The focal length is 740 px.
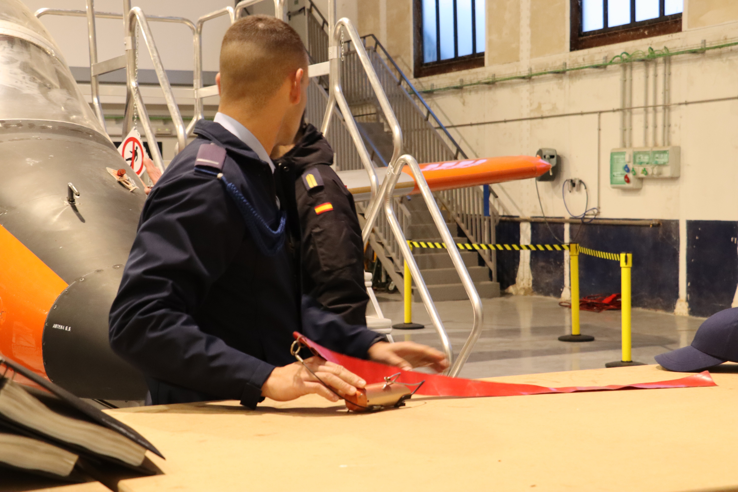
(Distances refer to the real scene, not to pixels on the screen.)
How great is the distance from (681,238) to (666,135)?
141 cm

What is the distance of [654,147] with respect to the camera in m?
10.1

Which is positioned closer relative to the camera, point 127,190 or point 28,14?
point 127,190

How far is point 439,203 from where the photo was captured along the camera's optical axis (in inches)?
541

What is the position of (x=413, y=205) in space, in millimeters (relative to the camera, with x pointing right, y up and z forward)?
(838, 762, 13789)

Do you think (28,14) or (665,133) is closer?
(28,14)

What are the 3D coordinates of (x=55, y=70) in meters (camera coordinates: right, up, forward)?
(-1.74, 0.98, 4.11)

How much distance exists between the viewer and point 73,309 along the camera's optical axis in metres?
2.57

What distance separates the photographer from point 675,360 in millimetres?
1883

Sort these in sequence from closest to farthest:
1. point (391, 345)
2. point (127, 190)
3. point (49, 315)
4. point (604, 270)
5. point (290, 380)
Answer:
point (290, 380), point (391, 345), point (49, 315), point (127, 190), point (604, 270)

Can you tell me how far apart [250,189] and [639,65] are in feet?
32.5

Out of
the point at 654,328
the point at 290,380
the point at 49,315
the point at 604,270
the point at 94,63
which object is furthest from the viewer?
the point at 604,270

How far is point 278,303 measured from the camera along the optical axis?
1.70 m

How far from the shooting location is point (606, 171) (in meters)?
11.0

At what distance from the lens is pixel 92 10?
5.73m

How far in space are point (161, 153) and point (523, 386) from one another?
13.3 m

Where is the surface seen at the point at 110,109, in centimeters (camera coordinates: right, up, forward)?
(-477, 252, 1368)

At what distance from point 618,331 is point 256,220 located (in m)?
8.02

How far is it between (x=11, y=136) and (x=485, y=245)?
6398 mm

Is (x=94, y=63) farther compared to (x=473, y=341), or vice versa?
(x=94, y=63)

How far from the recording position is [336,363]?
1579mm

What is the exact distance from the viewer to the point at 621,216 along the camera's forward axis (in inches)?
426

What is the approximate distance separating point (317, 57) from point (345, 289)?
14143mm
